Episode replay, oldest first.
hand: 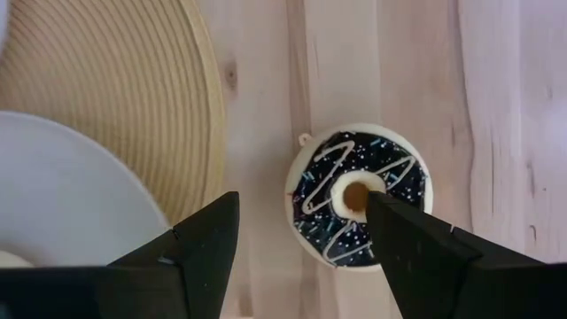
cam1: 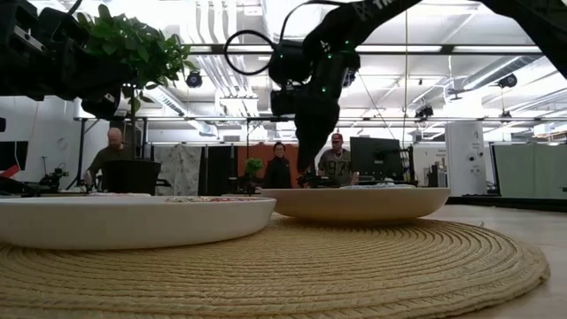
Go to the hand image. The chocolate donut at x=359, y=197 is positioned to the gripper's right.
